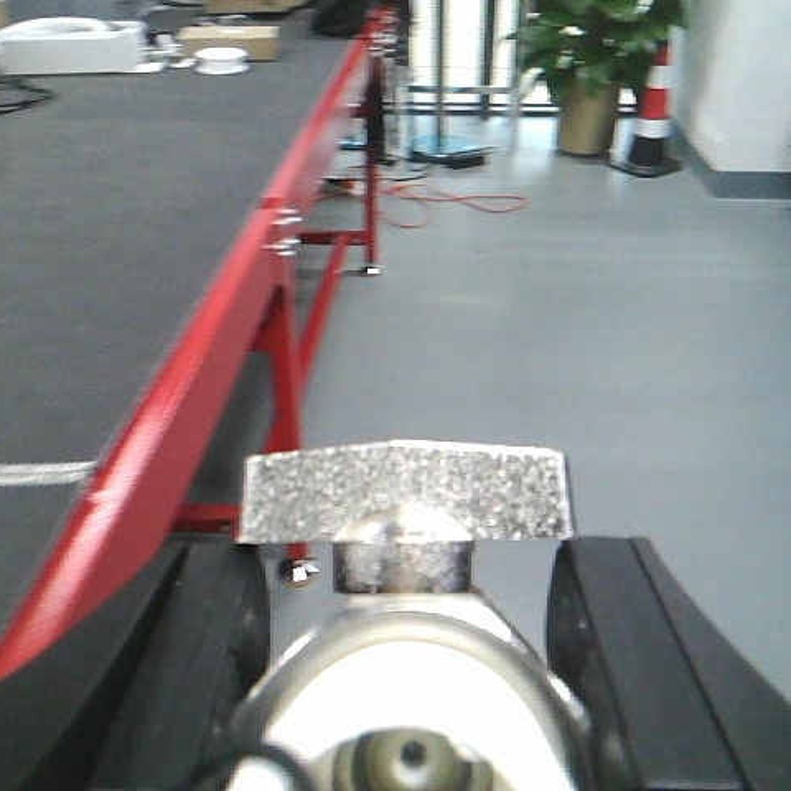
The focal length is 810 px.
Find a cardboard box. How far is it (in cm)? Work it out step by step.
Pixel: (257, 40)
Endpoints: (180, 41), (277, 44)
Span in the image = sqrt((277 - 180)**2 + (44 - 41)**2) = 97 px
Real span ~ 22.6 cm
Distance = focal length * real span / span in the image = 810 * 22.6 / 97 = 188.7 cm
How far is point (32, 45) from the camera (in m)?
1.815
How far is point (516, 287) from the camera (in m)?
2.538
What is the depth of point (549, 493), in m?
0.116
